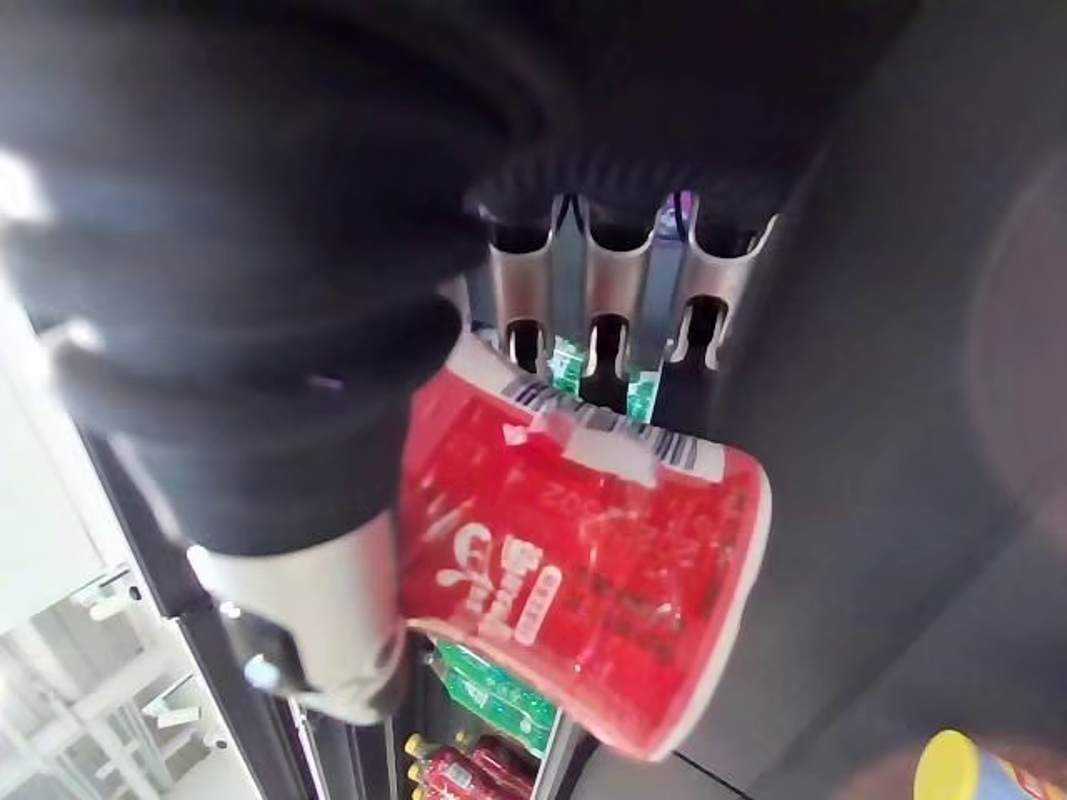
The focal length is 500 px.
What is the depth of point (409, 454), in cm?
9.2
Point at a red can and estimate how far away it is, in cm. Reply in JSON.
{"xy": [582, 569], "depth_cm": 8.6}
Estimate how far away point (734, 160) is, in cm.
7.3
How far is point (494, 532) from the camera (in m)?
0.090
